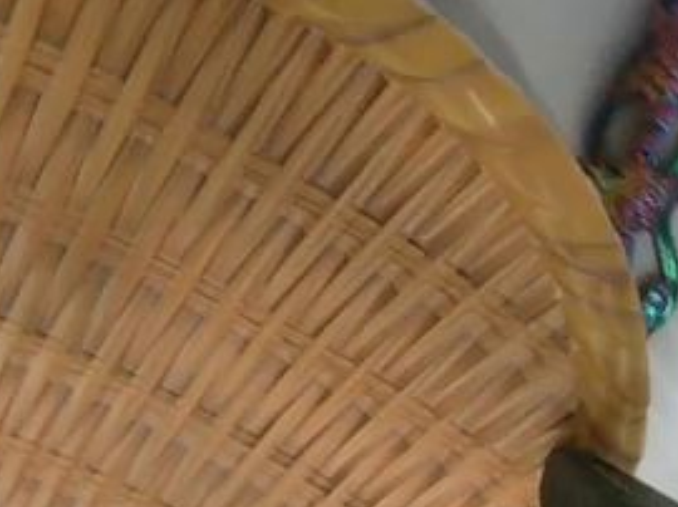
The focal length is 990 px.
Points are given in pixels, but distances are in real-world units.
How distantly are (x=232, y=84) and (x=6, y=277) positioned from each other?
51mm

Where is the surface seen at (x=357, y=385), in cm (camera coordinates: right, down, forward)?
(0.3, 2.1, 15.8)

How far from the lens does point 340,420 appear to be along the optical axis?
0.532 ft

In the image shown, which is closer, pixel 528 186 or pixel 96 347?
pixel 528 186

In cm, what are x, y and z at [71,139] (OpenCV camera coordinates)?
(-3.7, -1.6, 13.7)

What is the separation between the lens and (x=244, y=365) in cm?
15.9

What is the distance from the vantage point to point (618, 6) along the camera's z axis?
0.420ft

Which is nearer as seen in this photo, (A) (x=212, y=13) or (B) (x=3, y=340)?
(A) (x=212, y=13)

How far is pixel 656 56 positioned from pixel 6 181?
91 mm

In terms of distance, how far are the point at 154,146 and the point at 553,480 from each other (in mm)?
75

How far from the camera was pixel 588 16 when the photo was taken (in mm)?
129

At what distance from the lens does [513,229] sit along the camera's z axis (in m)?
0.138

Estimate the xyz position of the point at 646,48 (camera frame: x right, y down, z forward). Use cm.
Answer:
(3.9, -2.6, 13.1)

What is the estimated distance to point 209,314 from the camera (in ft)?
0.505

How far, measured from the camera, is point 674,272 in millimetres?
151

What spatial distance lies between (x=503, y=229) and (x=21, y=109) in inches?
2.69

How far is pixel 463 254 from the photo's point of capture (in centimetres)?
14.1

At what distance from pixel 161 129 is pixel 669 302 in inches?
3.21

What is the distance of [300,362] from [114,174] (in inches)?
1.66

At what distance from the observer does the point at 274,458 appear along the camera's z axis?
16.9 centimetres
